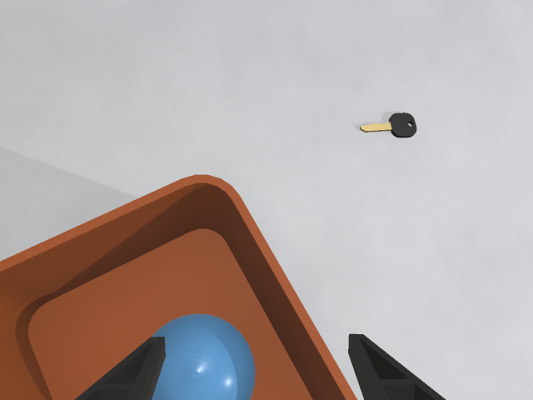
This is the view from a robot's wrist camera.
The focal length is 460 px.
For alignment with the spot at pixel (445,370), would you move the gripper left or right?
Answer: right
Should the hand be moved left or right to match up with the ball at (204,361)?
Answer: left
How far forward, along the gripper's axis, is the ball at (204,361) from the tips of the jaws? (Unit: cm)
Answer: 7.0 cm
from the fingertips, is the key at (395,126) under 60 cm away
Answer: yes
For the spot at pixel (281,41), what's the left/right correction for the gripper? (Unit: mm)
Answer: right: 19 mm
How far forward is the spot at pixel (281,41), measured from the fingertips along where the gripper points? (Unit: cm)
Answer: 24.2 cm
